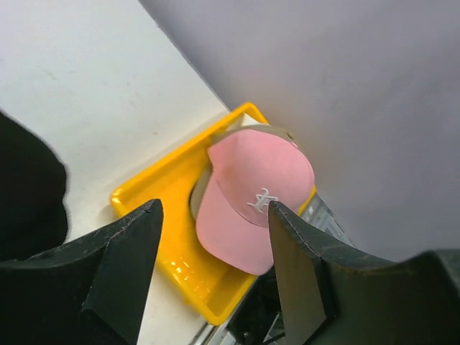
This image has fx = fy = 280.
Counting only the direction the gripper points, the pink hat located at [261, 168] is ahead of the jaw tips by 20.3cm.
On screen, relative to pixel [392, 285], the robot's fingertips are higher.
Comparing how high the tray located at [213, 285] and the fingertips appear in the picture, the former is lower.
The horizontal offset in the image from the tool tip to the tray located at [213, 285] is 1.5cm to the left.
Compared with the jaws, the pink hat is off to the right.
